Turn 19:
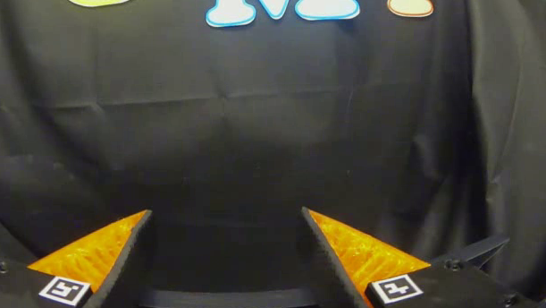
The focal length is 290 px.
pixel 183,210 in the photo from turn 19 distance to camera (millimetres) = 708
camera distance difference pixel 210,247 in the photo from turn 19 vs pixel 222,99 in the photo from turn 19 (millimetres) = 135
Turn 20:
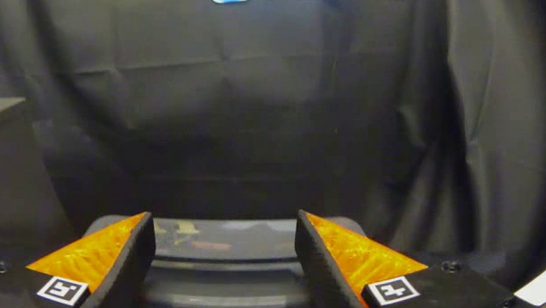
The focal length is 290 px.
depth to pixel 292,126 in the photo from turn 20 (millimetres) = 763
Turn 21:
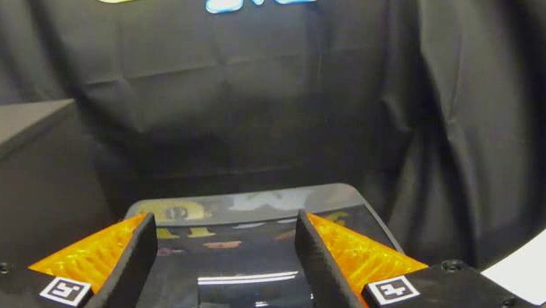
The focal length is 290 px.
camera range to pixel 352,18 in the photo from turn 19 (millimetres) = 601
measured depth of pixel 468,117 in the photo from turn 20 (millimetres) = 677
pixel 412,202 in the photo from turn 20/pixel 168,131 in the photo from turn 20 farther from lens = pixel 412,202 in the photo from turn 20
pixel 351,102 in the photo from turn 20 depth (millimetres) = 764
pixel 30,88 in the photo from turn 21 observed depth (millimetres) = 675
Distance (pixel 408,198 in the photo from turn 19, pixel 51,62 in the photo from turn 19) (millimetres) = 1083
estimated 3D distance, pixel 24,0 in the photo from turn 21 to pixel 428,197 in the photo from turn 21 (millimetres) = 1568
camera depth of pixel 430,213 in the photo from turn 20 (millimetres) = 850
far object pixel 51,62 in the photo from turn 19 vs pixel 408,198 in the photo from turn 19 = pixel 408,198 in the photo from turn 19
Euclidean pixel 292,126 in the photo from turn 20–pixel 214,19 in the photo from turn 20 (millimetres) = 375
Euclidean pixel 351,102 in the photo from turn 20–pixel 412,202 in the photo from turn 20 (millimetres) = 458
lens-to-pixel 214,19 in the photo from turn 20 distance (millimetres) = 645
